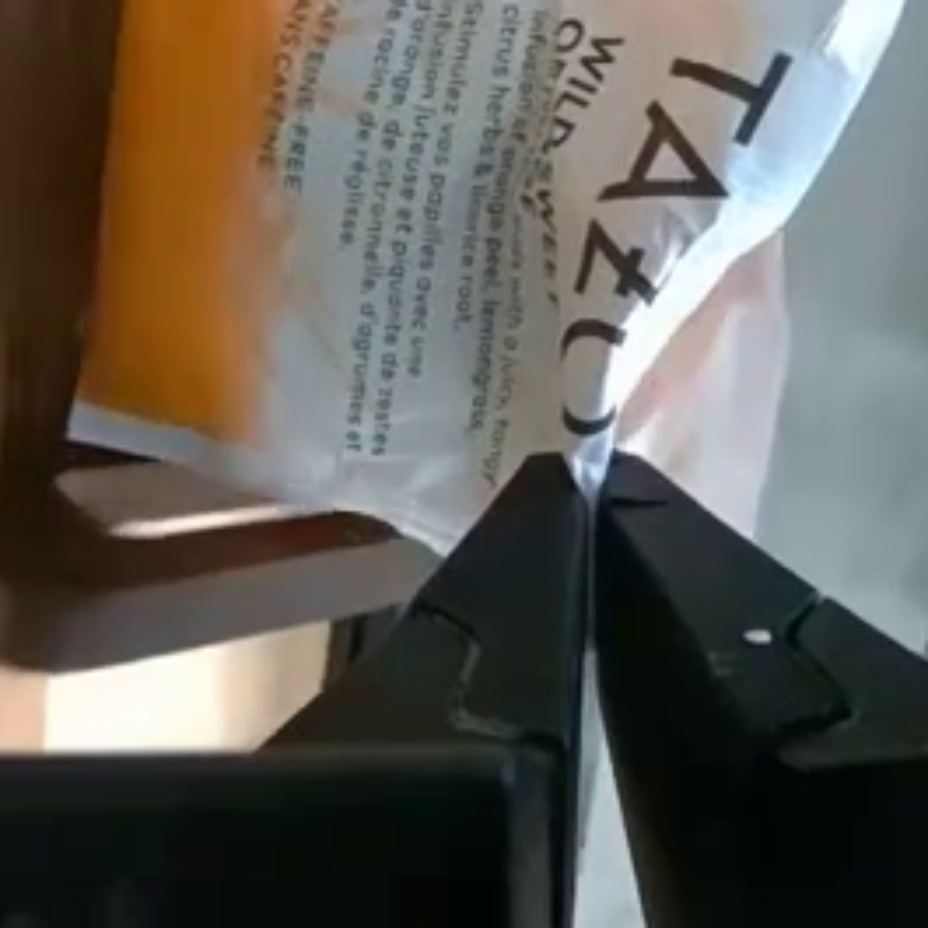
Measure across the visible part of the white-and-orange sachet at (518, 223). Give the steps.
Physical size ≈ 6.4 cm
Edges: (108, 176), (748, 250)
Size in pixels = √((748 − 108)² + (250 − 176)²) = 644 px
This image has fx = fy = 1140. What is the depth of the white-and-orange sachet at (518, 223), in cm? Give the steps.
Distance = focal length × physical size ÷ size in pixels = 1140 × 6.4 ÷ 644 = 11.3 cm
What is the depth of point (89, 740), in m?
0.183
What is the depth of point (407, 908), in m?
0.036
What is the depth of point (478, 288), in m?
0.108
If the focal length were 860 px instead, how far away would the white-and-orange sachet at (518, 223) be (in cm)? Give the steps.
Distance = focal length × physical size ÷ size in pixels = 860 × 6.4 ÷ 644 = 8.5 cm
